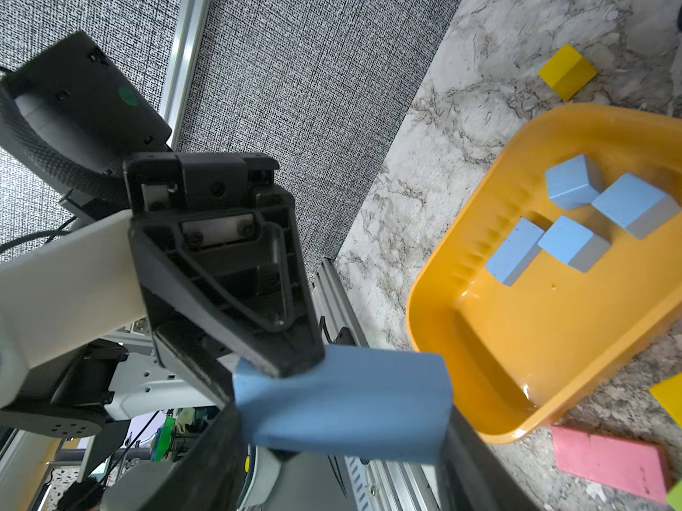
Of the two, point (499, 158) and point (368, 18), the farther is point (368, 18).
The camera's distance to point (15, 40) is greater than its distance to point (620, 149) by 22 centimeters.
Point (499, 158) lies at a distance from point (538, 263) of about 10 centimeters.
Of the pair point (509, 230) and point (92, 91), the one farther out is point (509, 230).
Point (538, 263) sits 28 centimeters from the camera.
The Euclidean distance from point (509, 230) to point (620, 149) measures 10 centimeters.
